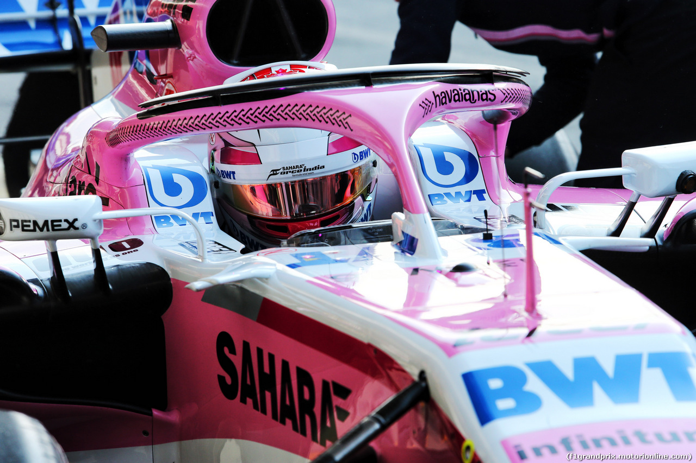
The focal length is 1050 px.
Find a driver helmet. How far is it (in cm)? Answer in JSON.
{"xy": [289, 175], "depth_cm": 169.9}
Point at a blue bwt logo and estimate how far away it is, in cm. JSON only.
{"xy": [447, 165], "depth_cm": 190.8}
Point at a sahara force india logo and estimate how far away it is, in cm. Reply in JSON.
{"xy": [290, 389], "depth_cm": 137.5}
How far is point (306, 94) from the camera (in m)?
1.48
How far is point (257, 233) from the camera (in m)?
1.76
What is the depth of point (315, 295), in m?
1.34
